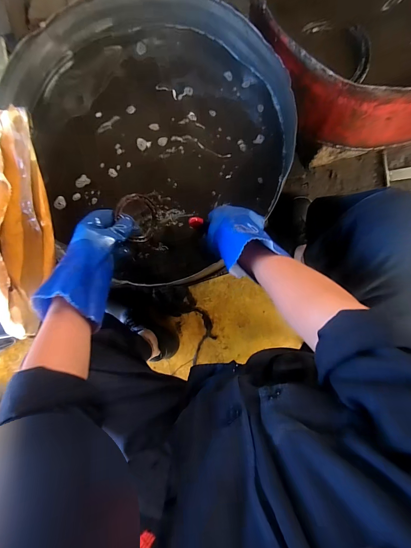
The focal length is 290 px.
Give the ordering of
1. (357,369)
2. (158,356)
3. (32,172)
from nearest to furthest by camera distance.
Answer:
(357,369), (32,172), (158,356)

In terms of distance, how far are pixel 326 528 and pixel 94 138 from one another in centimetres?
69.9

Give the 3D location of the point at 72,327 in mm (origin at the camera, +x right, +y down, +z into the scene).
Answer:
(-182, 73, 385)

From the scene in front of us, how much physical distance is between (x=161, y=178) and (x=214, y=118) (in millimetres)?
166

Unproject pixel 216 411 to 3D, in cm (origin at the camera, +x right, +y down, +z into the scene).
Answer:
(1.1, 14.5, 29.8)

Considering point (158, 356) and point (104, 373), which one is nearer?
point (104, 373)

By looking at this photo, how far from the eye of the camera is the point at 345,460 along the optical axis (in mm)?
193

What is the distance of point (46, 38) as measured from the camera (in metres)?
0.557

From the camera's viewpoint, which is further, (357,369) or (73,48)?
(73,48)

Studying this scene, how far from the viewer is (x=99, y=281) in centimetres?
42.6

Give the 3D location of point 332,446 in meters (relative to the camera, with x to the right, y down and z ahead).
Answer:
(0.090, 0.124, 0.204)

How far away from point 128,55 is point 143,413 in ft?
2.327

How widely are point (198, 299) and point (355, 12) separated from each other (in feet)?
2.406

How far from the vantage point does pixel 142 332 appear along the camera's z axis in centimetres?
75.4

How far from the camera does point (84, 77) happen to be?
2.025 ft

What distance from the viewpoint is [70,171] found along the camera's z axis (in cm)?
61.0

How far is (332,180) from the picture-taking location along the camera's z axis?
0.861m

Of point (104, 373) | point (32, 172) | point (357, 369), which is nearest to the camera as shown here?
point (357, 369)

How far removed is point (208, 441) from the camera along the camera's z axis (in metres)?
0.268

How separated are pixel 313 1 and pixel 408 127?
0.322m

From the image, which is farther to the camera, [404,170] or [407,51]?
[404,170]

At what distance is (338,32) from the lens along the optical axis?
0.587 meters

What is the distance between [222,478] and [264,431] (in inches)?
2.00
